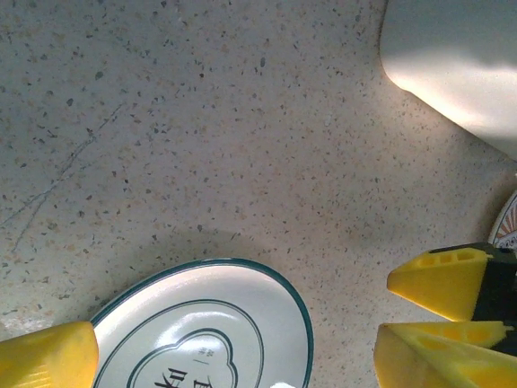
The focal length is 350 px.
**How far does the TCP still need to travel forward to reach the level of the plate at pixel [206, 343], in mm?**
approx. 92 millimetres

**Identify whether the end effector should move up or down in the wrist image to point at the plate at pixel [206, 343].**
down

**How far do I shift left or right to line up with the plate at pixel [206, 343], in mm?**
17 millimetres left

